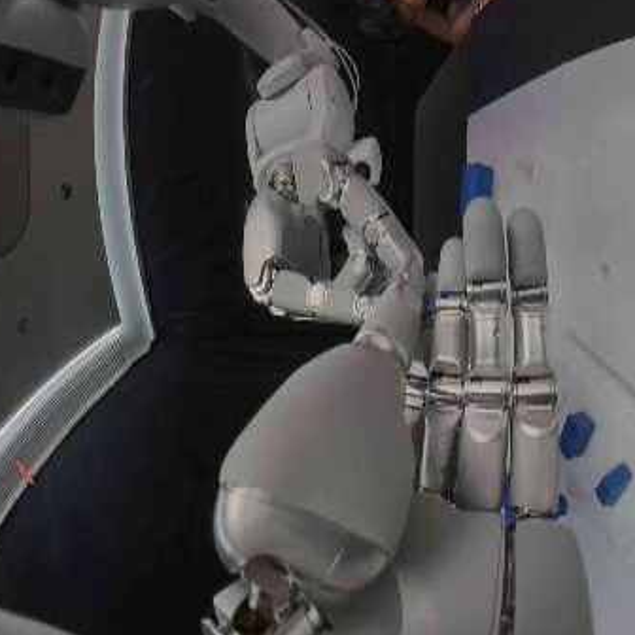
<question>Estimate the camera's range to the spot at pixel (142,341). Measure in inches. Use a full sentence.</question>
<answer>The spot at pixel (142,341) lies at roughly 57 inches from the camera.</answer>
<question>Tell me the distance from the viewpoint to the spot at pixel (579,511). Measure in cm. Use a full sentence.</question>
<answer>Relative to the camera, the spot at pixel (579,511) sits at a depth of 8 centimeters.</answer>
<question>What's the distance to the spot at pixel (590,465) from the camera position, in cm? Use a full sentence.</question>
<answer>From the viewpoint of this photo, the spot at pixel (590,465) is 9 centimeters away.</answer>
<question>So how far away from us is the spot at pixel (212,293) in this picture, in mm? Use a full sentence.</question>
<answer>Measured from the camera, the spot at pixel (212,293) is 1417 millimeters away.</answer>
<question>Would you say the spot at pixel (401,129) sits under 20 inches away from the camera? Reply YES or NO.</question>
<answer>NO</answer>
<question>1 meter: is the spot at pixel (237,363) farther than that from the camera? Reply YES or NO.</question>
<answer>YES</answer>
